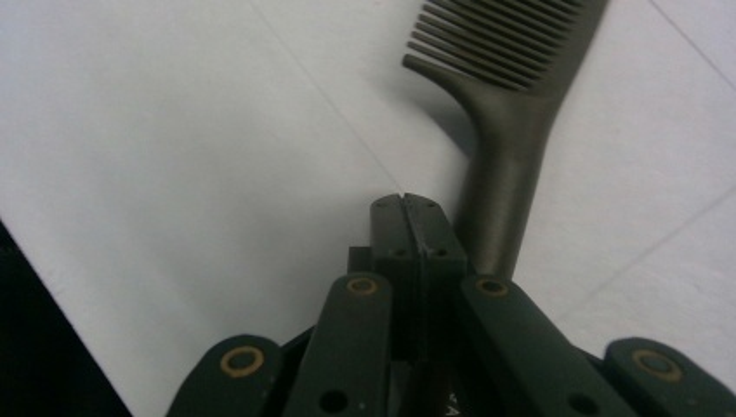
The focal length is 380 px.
Query: Which is nearer to us in this shot, pixel <23, 200> or the comb near <507, 105>?
Result: The comb near <507, 105> sits closer.
Query: Estimate the camera's range to pixel <403, 98>. Answer in millimeters.
Result: Depth: 115 millimetres.
Query: Tell me how far into the scene pixel <473, 263> sits, measured from the camera. Answer in millimeters.
Result: The depth is 86 millimetres.
